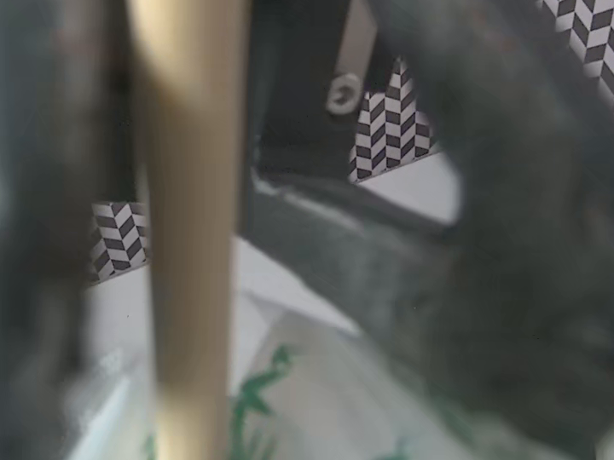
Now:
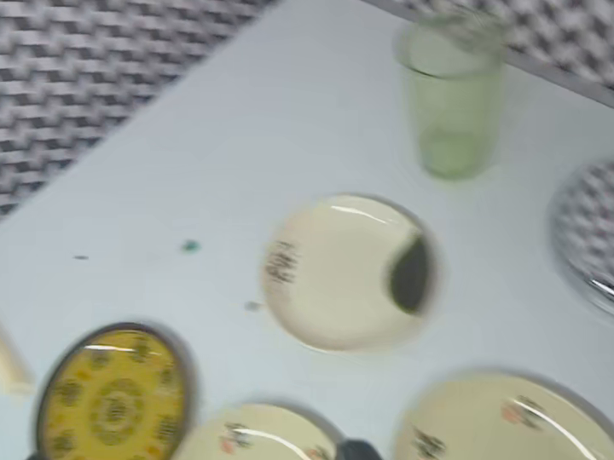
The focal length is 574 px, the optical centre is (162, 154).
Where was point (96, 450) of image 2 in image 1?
out of view
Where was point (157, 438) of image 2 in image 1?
out of view
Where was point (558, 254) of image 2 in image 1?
out of view
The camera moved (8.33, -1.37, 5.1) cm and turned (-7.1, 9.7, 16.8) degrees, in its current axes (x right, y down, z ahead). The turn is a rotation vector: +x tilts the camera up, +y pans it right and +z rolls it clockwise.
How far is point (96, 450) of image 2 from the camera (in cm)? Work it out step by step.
Match in image 1: out of view, so can't triangulate
Estimated depth: about 49.1 cm
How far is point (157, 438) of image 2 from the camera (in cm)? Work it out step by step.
Match in image 1: out of view, so can't triangulate
Estimated depth: about 48.0 cm
